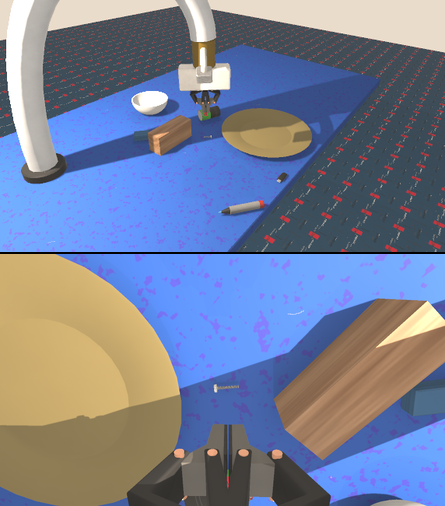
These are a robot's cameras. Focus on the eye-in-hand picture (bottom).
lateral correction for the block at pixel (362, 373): Right
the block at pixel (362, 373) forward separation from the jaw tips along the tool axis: 3.1 centimetres
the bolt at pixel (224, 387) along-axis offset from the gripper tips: 8.1 centimetres
